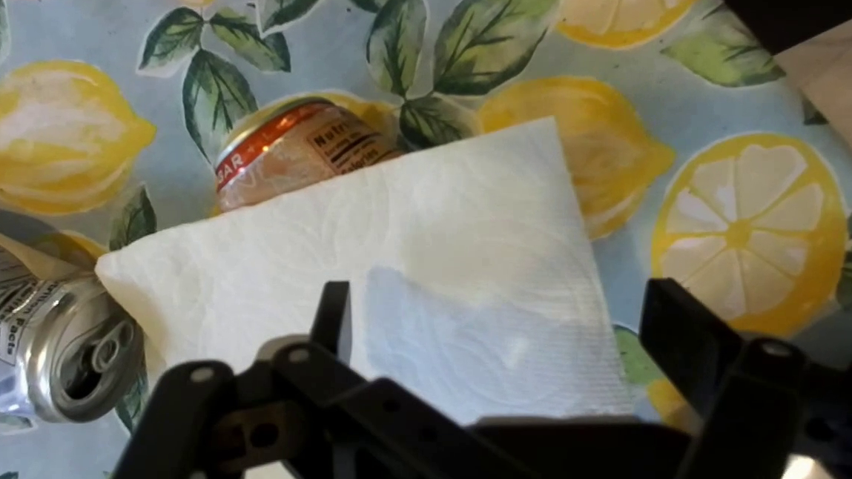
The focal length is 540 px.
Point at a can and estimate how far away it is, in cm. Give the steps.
Location: (303, 143)
Edges: (216, 171), (364, 122)
Apparent size = sqrt((364 - 216)^2 + (171 - 122)^2) = 156 px
Actual size ≈ 5.4 cm
Depth = focal length * actual size / apparent size = 540 * 5.4 / 156 = 18.7 cm
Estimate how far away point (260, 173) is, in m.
0.18
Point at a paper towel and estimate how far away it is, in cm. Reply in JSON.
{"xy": [445, 228], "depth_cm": 16.2}
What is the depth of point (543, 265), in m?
0.15
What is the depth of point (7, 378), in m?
0.20
